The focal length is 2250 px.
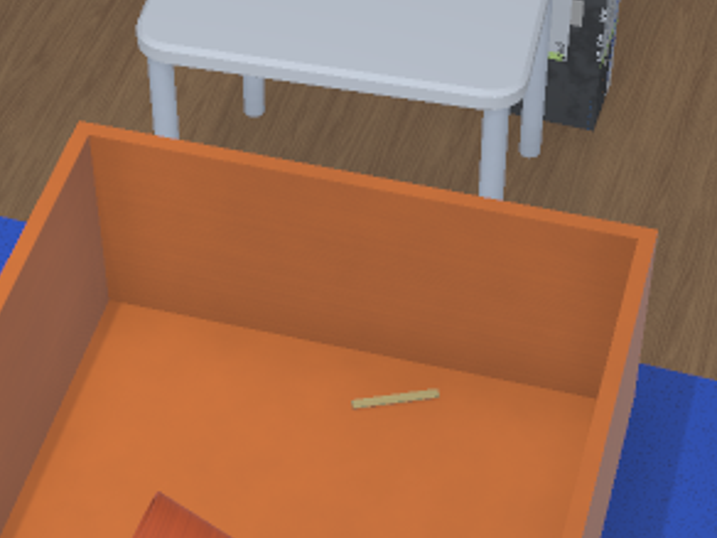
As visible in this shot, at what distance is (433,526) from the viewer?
1.508 m

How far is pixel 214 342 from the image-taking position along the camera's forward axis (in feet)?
5.317

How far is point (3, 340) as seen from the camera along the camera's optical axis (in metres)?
1.434

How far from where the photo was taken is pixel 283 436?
156.2 cm

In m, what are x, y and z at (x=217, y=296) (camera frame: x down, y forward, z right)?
(0.019, 1.613, -0.101)

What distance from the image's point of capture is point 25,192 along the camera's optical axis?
9.718ft

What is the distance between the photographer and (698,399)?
1589 millimetres

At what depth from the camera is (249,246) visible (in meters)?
1.566

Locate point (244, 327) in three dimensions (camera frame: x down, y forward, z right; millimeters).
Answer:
(43, 1630, -83)

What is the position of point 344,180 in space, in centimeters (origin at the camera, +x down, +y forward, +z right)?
(-5.9, 149.7, -0.9)

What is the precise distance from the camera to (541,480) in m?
1.535

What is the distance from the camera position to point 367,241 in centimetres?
153.1
